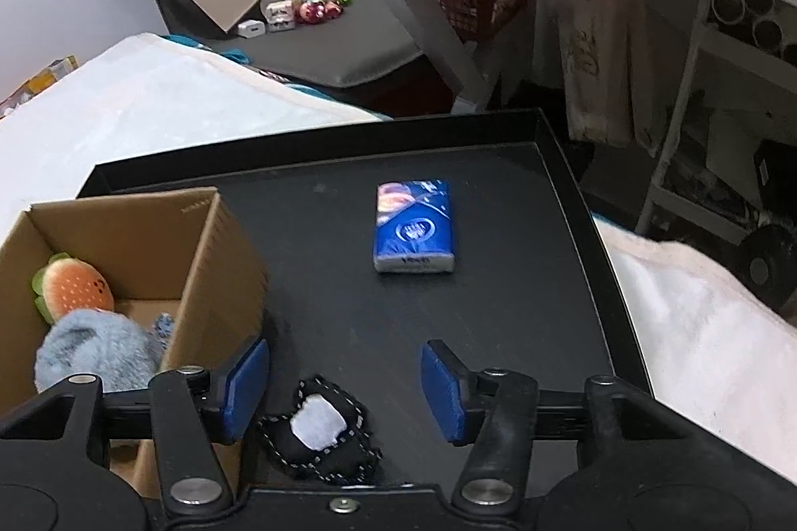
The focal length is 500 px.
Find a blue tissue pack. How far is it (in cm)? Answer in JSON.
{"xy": [414, 226], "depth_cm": 32.1}
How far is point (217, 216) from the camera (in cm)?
24.6
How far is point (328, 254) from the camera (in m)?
0.346
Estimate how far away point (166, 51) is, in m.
0.665
